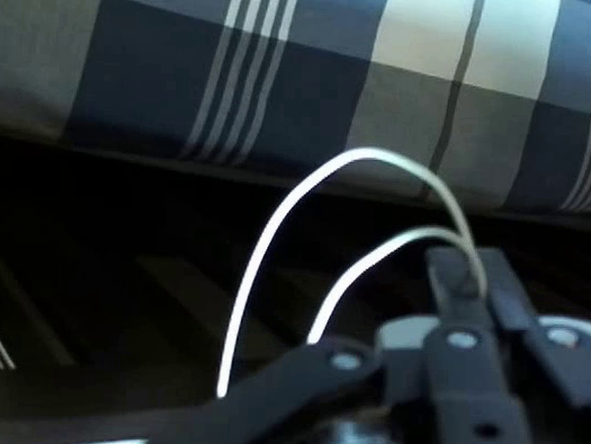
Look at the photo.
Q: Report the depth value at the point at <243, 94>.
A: Its depth is about 43.5 centimetres.
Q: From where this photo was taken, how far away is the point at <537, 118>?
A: That's 58.6 centimetres.
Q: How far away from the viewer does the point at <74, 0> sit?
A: Maybe 37.5 centimetres.
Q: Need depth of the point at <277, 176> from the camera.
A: About 48.6 centimetres from the camera.
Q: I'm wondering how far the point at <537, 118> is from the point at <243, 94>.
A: Around 25.0 centimetres.
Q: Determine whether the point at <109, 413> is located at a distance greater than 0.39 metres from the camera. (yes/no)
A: no
